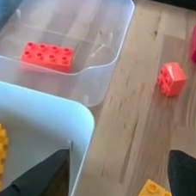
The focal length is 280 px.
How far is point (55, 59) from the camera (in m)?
0.351
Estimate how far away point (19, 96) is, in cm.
26.4
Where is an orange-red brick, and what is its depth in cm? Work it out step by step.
Pixel: (49, 55)
Edge pixels: (23, 49), (71, 60)
Span in pixels = sqrt((71 - 23)^2 + (60 - 49)^2) = 49 px
True span: about 6.5 cm
Depth = focal length * true span / span in pixels = 280 * 6.5 / 49 = 37.1 cm
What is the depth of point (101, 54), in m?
0.403
